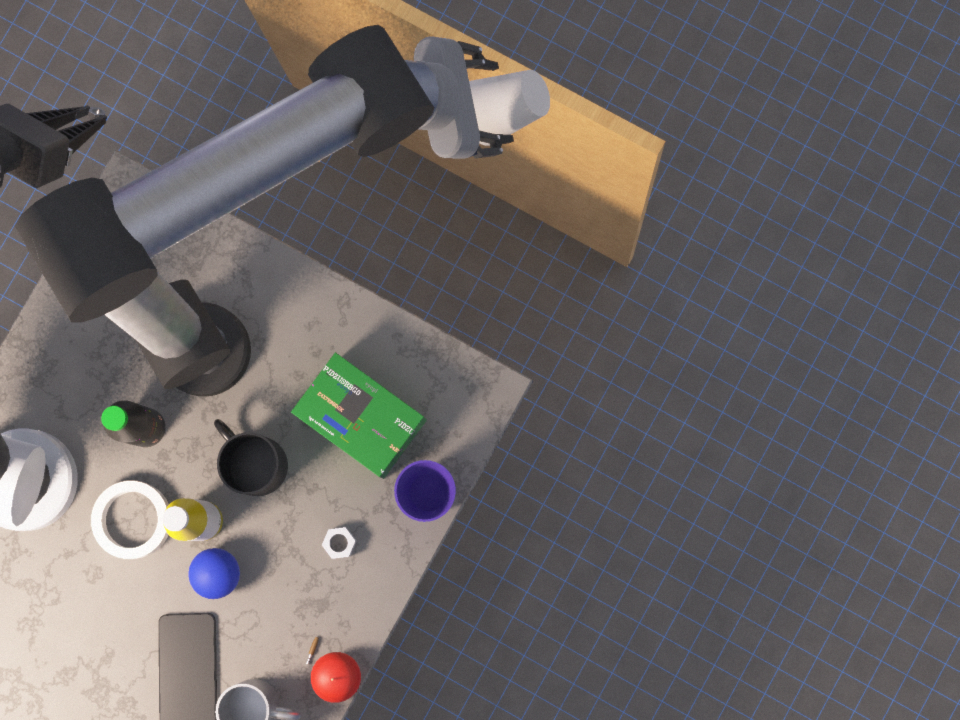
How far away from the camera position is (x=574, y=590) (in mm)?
2894

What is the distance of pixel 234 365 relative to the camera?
2.251 meters

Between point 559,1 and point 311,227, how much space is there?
59.5 centimetres

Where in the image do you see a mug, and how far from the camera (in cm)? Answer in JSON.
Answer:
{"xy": [250, 462], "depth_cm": 226.7}

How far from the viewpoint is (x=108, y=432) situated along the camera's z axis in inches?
84.76

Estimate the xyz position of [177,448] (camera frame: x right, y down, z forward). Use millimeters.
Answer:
(-406, 119, 2277)

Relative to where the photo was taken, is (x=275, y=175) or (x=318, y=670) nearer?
(x=275, y=175)

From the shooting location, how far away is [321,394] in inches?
87.23

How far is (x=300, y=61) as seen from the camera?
2.759 m

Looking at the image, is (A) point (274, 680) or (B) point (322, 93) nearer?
(B) point (322, 93)

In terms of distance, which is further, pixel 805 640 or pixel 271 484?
pixel 805 640

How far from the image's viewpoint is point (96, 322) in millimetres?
2301

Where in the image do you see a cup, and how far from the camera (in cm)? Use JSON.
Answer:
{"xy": [424, 491], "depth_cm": 225.3}

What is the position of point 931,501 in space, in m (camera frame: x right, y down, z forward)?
(0.768, 0.241, 2.885)

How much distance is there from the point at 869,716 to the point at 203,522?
1.289 m

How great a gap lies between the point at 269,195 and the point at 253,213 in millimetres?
42

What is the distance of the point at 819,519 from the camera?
113.77 inches

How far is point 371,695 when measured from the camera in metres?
2.889

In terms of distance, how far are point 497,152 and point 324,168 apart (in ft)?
3.585
